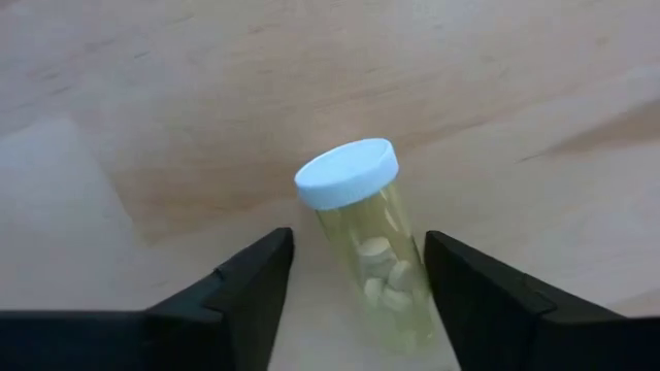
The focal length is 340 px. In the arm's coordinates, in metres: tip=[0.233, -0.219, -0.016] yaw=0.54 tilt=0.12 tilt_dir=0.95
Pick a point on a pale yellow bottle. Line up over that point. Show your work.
Pale yellow bottle: pixel (370, 247)
Where the gripper would land: (363, 246)
Error right in the image ≈ 0.000 m
Error up in the image ≈ 0.007 m
Image right, in the arm's axes = (cos(yaw), sin(yaw)) = (cos(0.54), sin(0.54)) = (0.858, 0.514)
Image up, in the arm's axes = (-sin(yaw), cos(yaw)) = (-0.514, 0.858)
Move = error right × image right + error up × image up = 0.000 × (0.858, 0.514) + 0.007 × (-0.514, 0.858) = (-0.004, 0.006) m
New position = tip + move = (0.233, -0.219) + (-0.004, 0.006) = (0.229, -0.213) m
Distance to move = √((-0.004)² + 0.006²) = 0.007 m
Already lined up (within 0.02 m)? 0.007 < 0.02, so yes
